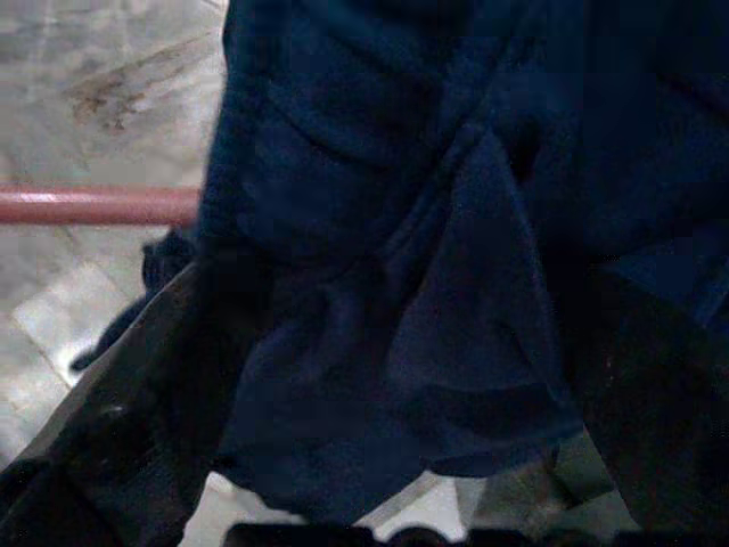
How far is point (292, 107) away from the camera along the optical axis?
72 millimetres

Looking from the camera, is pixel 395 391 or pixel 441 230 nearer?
pixel 441 230

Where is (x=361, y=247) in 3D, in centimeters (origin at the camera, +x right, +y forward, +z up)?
(0.0, 8.8, 0.4)

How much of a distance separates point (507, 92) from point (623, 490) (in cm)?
6.5

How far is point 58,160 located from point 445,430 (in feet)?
3.065

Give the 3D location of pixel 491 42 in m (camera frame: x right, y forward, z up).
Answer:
(0.020, 0.073, 0.036)

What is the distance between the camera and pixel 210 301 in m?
0.075

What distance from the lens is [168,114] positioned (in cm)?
100.4

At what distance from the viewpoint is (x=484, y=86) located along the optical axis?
76 millimetres

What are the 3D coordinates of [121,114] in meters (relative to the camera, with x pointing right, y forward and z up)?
(-0.494, 0.942, 0.317)

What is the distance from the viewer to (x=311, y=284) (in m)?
0.095

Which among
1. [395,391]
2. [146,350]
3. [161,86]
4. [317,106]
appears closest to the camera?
[146,350]

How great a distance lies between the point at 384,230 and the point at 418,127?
2.0cm

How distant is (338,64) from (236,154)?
0.91 inches

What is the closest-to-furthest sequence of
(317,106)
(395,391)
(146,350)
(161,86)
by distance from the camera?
(146,350), (317,106), (395,391), (161,86)

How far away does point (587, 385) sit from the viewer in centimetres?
8.2

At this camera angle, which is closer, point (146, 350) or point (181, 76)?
point (146, 350)

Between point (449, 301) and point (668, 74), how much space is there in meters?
0.055

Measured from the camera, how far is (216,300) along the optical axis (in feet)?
0.252

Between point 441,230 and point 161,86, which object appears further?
point 161,86

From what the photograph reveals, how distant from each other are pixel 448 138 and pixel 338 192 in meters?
0.020

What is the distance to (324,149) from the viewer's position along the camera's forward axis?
0.252ft

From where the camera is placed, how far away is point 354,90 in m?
0.081
